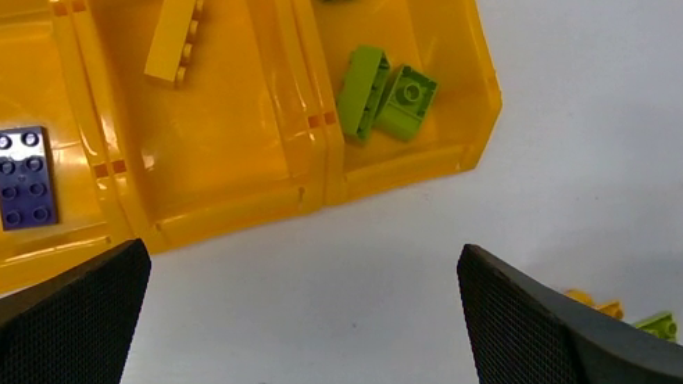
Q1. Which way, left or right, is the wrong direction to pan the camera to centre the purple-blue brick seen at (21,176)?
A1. Right.

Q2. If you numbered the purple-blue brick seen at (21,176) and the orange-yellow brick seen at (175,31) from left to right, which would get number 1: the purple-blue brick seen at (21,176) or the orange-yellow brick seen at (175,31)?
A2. The purple-blue brick.

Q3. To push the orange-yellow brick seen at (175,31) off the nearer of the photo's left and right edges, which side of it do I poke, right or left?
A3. Right.

